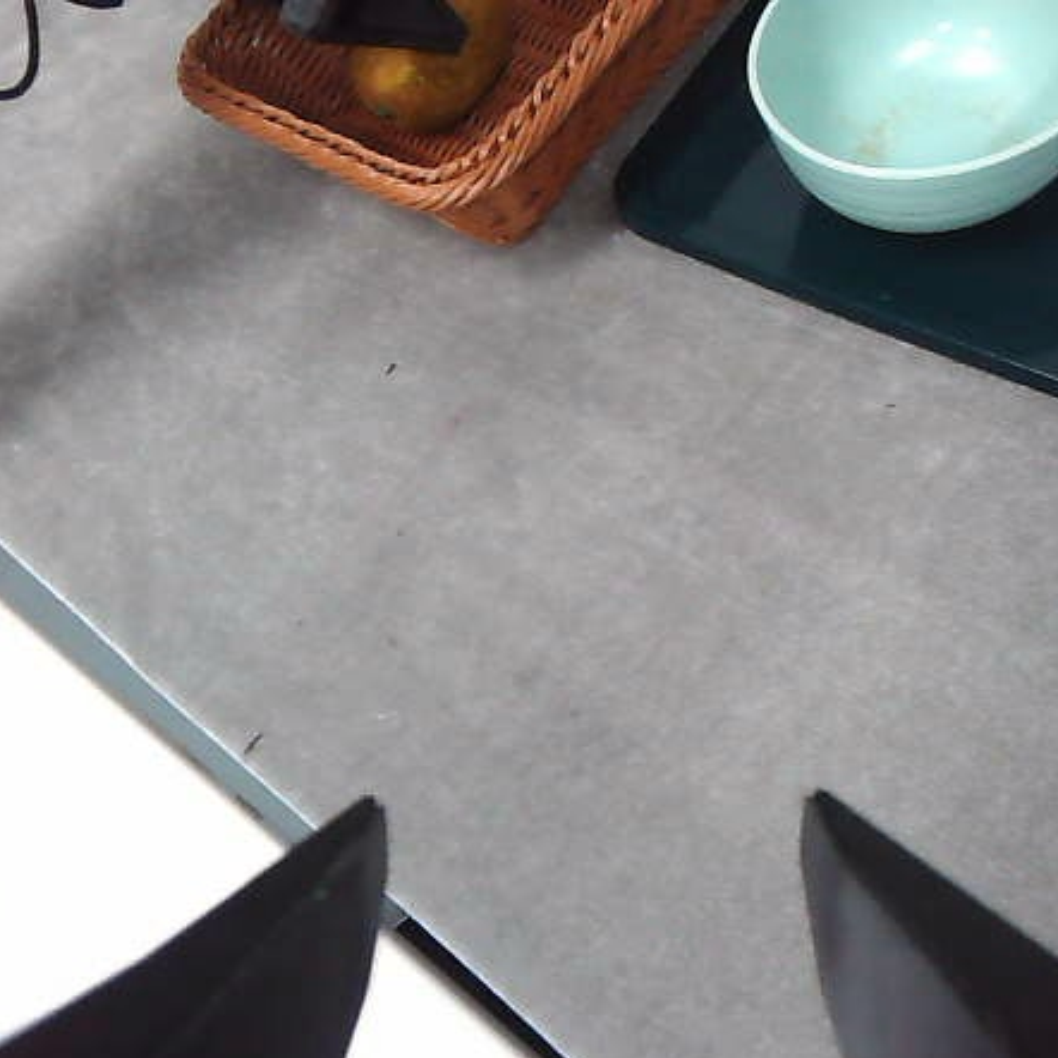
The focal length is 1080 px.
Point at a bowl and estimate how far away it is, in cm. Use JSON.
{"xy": [944, 94], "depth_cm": 40.4}
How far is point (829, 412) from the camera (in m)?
0.370
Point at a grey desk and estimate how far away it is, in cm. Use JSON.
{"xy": [597, 549], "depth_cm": 37.4}
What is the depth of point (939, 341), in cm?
36.3
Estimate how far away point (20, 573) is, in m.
0.454
